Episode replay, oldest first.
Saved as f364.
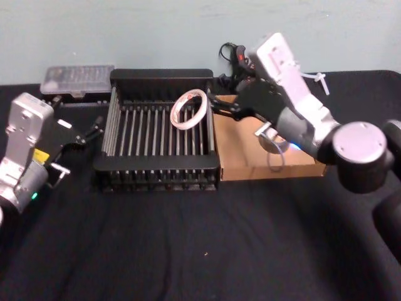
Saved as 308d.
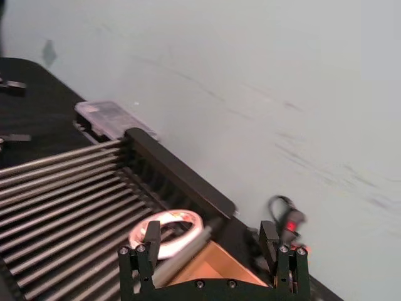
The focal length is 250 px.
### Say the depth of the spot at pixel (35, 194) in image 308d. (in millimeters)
319 mm

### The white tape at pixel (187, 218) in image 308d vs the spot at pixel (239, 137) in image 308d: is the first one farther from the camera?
no

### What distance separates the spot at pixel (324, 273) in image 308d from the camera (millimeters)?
379 mm

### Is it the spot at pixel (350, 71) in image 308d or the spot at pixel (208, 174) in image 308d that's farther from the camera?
the spot at pixel (208, 174) in image 308d

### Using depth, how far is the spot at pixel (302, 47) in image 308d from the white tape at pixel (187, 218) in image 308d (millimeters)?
273 mm

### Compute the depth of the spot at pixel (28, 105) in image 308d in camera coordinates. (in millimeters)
515 mm

